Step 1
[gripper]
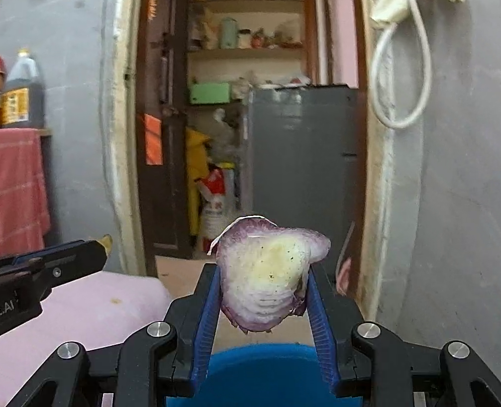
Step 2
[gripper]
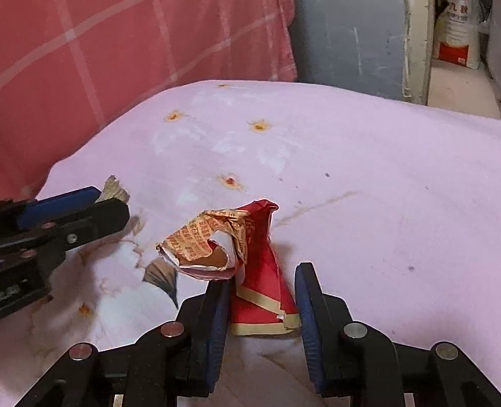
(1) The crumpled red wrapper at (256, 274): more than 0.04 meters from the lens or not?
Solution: yep
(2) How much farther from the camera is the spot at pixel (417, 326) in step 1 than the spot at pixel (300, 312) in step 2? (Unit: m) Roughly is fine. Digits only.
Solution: 0.64
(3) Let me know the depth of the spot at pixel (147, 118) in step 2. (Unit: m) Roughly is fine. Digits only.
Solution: 0.23
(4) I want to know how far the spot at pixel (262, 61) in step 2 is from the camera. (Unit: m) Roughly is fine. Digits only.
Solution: 0.45
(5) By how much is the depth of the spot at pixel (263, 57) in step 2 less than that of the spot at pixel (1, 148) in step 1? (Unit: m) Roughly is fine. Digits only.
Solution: 0.08
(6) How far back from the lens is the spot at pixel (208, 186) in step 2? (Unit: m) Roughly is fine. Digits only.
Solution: 0.17
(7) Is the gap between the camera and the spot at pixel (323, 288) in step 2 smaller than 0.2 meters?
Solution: yep
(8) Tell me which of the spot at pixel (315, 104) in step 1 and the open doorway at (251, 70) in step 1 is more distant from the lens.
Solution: open doorway at (251, 70) in step 1
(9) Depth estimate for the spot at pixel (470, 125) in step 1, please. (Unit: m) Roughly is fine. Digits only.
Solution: 0.52
